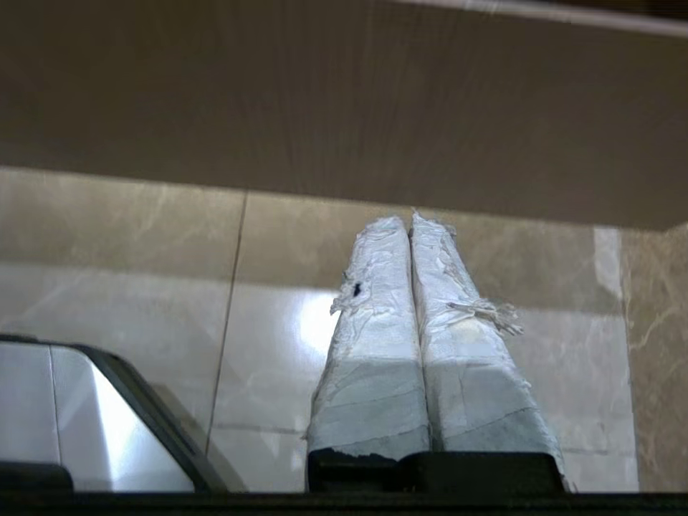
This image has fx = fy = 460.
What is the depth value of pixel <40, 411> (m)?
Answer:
about 0.364 m
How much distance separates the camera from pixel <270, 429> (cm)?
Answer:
about 59.0 cm
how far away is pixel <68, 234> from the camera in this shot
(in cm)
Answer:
about 64.9 cm
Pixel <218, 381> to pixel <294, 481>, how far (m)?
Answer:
about 0.159 m
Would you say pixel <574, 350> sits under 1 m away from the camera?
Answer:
yes
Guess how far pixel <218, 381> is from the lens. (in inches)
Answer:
about 23.7 in
